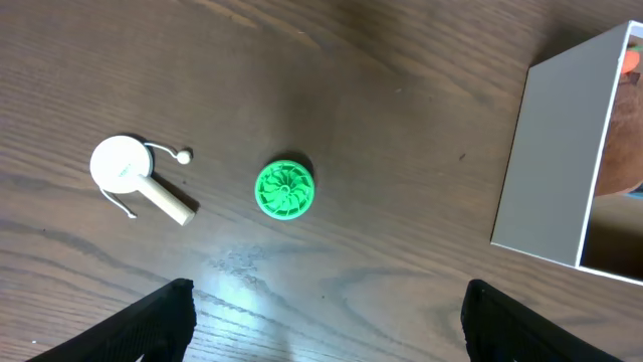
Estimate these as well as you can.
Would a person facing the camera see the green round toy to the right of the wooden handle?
no

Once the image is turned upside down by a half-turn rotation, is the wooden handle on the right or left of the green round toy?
right

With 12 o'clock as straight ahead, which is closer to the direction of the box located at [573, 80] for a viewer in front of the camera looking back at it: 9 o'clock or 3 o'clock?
9 o'clock

